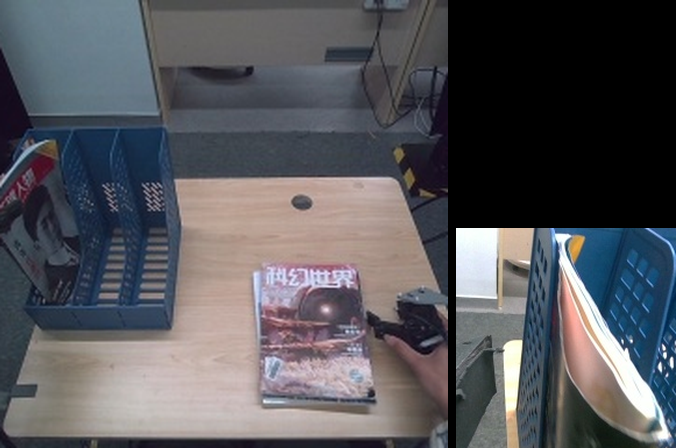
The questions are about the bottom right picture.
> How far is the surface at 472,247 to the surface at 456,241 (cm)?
About 8.4 cm, straight-line.
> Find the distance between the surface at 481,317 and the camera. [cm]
It's about 150.0 cm away.
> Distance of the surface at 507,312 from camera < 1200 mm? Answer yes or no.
No
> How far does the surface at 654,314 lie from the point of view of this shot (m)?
Approximately 0.188 m.
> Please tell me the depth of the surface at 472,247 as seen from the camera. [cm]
That's 133.8 cm.
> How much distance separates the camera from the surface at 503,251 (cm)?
Depth: 142.0 cm.
